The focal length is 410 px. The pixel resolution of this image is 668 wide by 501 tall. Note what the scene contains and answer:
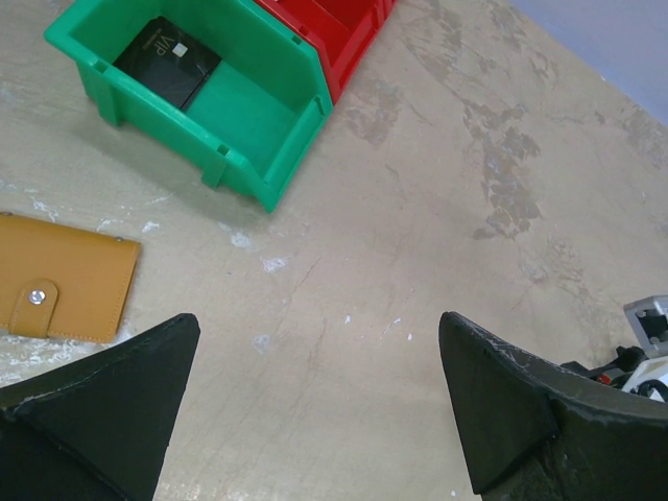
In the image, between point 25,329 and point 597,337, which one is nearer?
point 25,329

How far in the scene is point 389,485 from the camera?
0.38 m

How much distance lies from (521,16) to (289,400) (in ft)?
1.88

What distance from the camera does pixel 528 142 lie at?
20.44 inches

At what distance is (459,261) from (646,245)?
1.153 feet

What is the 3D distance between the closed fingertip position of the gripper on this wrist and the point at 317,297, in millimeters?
230

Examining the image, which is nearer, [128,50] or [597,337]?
[128,50]

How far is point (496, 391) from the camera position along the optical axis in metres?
0.10

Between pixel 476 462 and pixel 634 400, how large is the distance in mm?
51

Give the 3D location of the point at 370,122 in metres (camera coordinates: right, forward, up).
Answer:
(0.032, 0.427, 0.138)

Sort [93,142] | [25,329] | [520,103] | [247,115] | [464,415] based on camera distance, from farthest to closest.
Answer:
1. [520,103]
2. [247,115]
3. [93,142]
4. [25,329]
5. [464,415]

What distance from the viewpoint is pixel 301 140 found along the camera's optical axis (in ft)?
1.14

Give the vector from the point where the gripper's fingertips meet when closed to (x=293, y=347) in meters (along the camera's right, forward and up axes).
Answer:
(-0.032, 0.214, -0.058)

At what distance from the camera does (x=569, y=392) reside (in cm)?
7.5

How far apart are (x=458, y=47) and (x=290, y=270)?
35.1 centimetres

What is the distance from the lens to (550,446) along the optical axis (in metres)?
0.07

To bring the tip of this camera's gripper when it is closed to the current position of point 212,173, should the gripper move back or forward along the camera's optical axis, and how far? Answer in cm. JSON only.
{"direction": "forward", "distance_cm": 17.2}

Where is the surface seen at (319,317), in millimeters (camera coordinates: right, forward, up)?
(-18, 376, -59)

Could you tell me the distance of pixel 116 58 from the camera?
1.067ft

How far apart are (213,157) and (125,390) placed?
22.1cm

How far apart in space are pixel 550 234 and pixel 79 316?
512 mm

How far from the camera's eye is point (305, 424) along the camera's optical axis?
1.174ft

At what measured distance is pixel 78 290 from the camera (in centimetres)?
28.6

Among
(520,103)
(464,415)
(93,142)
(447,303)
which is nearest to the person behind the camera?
(464,415)

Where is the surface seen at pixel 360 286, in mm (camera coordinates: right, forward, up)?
(21, 397, -32)

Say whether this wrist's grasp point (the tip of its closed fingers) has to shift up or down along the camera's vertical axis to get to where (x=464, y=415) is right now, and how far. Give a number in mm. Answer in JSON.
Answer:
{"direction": "down", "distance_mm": 23}
